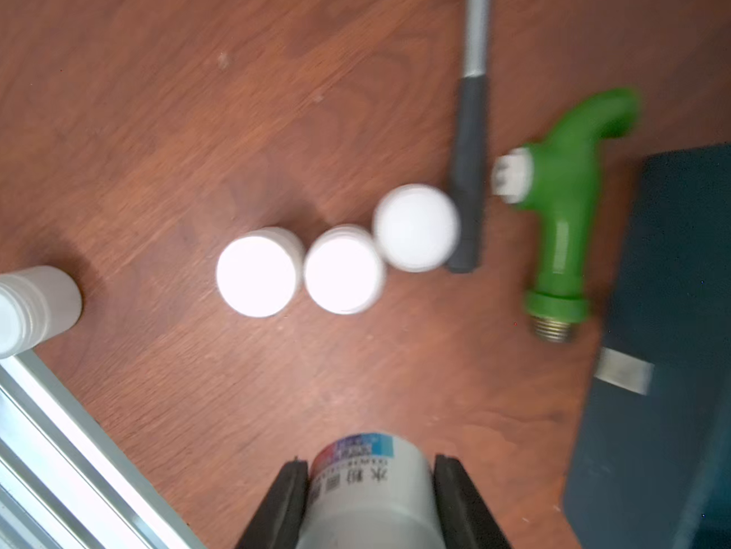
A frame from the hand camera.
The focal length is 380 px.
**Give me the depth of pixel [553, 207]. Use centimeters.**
16.3 centimeters

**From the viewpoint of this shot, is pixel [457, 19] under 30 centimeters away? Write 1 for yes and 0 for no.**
1

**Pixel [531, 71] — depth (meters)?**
0.170 meters

